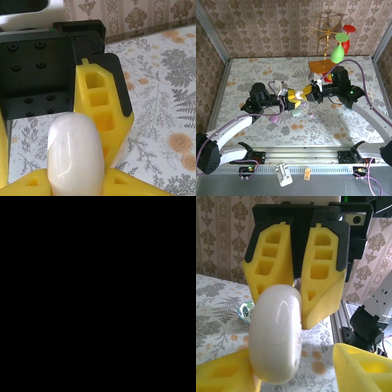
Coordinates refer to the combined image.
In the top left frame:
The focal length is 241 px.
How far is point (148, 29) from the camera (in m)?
0.768
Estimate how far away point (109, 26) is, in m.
0.746
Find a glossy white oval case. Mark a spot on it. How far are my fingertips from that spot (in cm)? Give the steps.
Where the fingertips would meet: at (75, 183), depth ≈ 9.3 cm
Glossy white oval case: at (75, 172), depth ≈ 7.6 cm
Ahead = object depth - fingertip depth = 7.6 - 9.3 = -1.7 cm
Right of the fingertips ≈ 0.0 cm
Down from the fingertips ≈ -1.0 cm
Straight-line distance = √(ahead² + right² + down²) = √((-1.7)² + 0.0² + (-1.0)²) = 2.0 cm
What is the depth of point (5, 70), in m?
0.148
